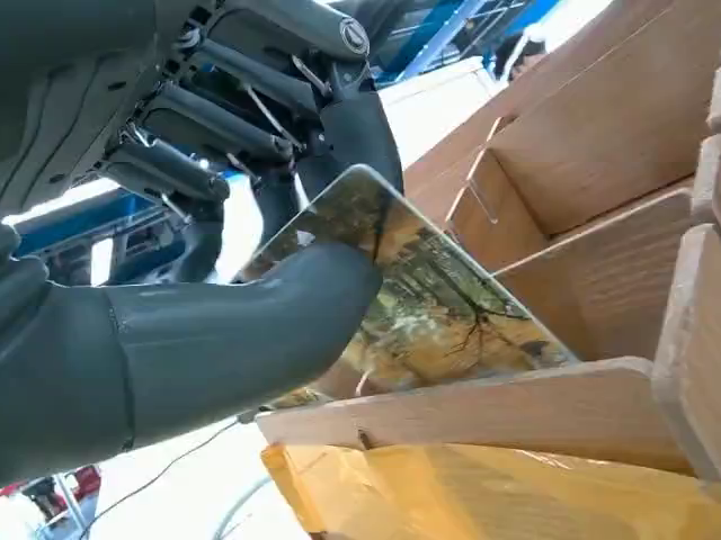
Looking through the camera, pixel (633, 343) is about 0.108 metres away.
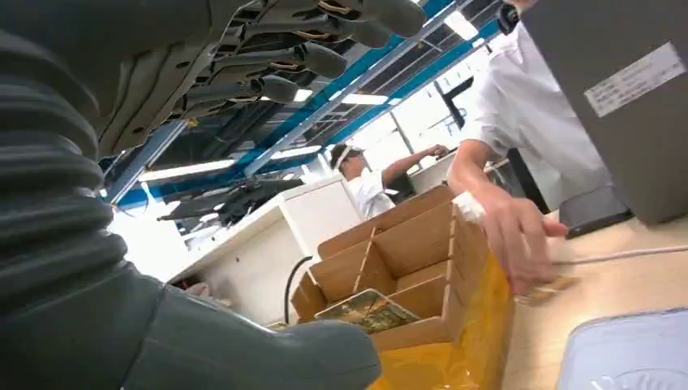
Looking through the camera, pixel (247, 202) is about 0.721 metres away.
